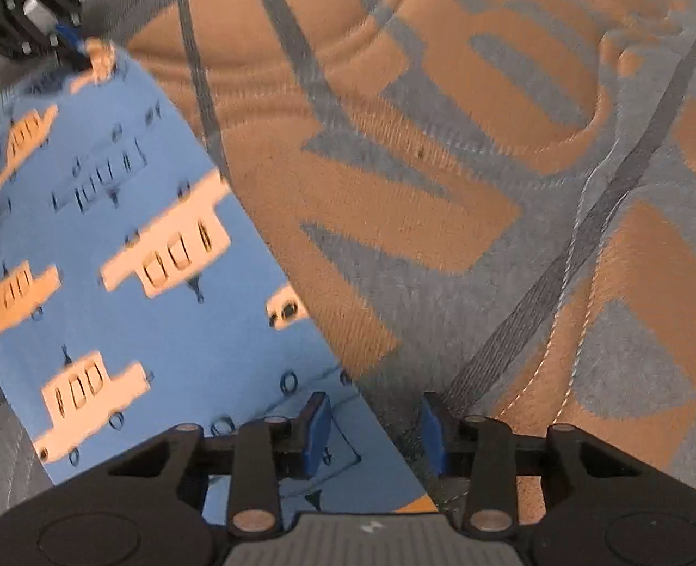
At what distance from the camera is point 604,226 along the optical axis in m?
0.183

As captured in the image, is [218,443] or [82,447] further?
[82,447]

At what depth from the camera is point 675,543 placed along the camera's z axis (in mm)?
35

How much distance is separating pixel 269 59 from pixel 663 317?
28.7 cm

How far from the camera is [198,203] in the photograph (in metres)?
0.191

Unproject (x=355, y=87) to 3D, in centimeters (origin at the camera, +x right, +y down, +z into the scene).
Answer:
(0.3, -11.8, 22.2)

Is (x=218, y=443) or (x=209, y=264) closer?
(x=218, y=443)

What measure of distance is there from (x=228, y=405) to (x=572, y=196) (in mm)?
196

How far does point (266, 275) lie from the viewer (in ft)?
0.558

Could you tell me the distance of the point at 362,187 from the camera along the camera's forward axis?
7.90 inches

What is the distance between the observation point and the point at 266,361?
14.7 centimetres

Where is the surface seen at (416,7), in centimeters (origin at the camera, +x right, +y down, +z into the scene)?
(4.6, -20.7, 24.5)

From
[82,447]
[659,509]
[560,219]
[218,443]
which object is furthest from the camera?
[560,219]

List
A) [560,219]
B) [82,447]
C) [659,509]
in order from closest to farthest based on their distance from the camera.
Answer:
[659,509] → [82,447] → [560,219]

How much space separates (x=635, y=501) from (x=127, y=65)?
33.9cm

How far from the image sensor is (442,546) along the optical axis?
0.048 metres

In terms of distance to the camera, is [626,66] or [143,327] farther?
[626,66]

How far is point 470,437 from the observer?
0.090 metres

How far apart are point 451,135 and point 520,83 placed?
0.228 feet

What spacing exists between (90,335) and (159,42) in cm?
24.3

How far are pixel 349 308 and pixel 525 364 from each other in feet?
0.279

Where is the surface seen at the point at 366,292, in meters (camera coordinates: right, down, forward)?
(0.008, 0.004, 0.184)

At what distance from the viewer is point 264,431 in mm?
87
